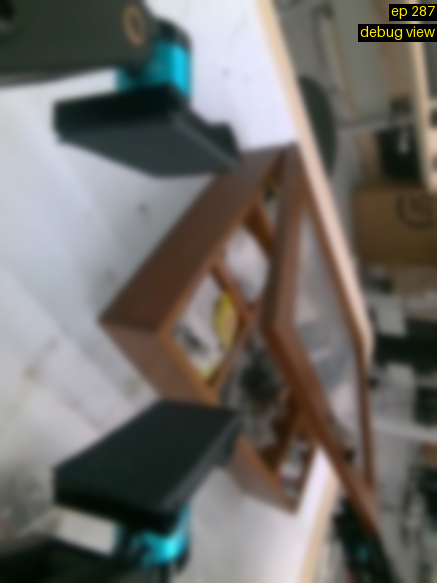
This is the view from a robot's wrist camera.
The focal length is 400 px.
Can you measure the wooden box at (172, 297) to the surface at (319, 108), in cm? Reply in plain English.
Roughly 100.0 centimetres in a straight line.
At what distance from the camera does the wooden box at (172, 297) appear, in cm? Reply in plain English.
22.2 centimetres, roughly.
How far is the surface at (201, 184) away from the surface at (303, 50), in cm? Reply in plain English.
They're about 203.5 centimetres apart.
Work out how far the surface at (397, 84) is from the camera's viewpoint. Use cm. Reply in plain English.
That's 206.3 centimetres.
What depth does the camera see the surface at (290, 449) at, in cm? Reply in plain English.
That's 36.2 centimetres.
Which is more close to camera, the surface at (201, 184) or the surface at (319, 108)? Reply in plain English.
It's the surface at (201, 184).
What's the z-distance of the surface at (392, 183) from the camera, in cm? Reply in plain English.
Its depth is about 251.6 centimetres.
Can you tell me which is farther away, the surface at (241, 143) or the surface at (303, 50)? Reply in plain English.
The farther one is the surface at (303, 50).
